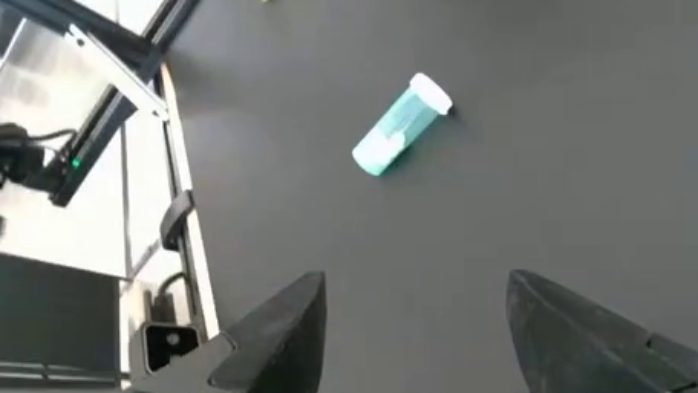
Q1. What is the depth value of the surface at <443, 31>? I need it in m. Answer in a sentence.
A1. The range from the camera to the surface at <443, 31> is 0.310 m.

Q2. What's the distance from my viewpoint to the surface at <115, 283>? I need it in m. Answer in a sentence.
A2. From where the picture was taken, the surface at <115, 283> is about 2.418 m away.

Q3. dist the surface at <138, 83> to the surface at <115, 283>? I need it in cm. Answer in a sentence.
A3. Between the surface at <138, 83> and the surface at <115, 283>, the distance is 209.9 cm.

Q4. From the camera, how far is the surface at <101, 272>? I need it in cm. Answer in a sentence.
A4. In this image, the depth of the surface at <101, 272> is roughly 241.0 cm.

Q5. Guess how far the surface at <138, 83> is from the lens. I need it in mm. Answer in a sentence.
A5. From where the picture was taken, the surface at <138, 83> is about 595 mm away.

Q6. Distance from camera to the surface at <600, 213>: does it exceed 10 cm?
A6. Yep.

